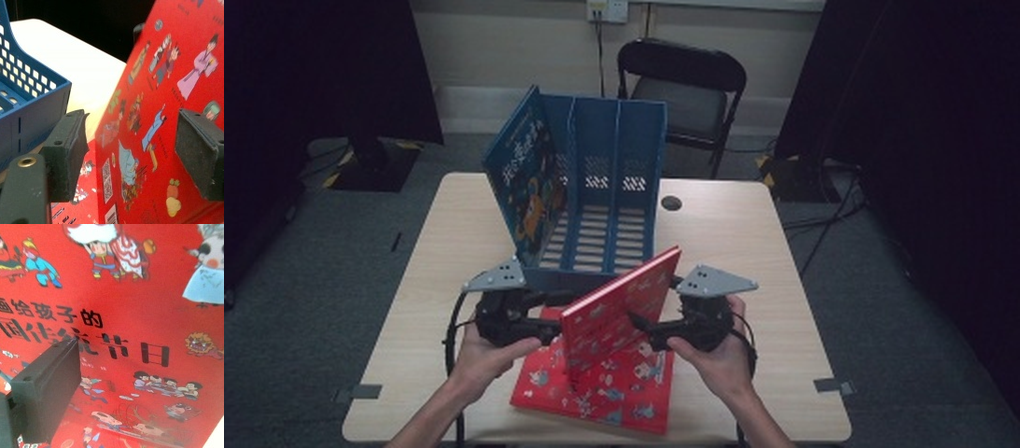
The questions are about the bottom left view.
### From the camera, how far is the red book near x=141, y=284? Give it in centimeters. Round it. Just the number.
6

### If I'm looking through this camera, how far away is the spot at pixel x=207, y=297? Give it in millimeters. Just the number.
56

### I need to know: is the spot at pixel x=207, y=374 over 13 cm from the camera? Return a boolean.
False

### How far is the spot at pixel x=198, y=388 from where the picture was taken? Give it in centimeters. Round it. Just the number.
9

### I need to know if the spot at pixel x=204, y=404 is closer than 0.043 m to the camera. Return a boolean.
False

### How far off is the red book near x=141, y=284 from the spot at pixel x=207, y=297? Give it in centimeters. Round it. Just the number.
2

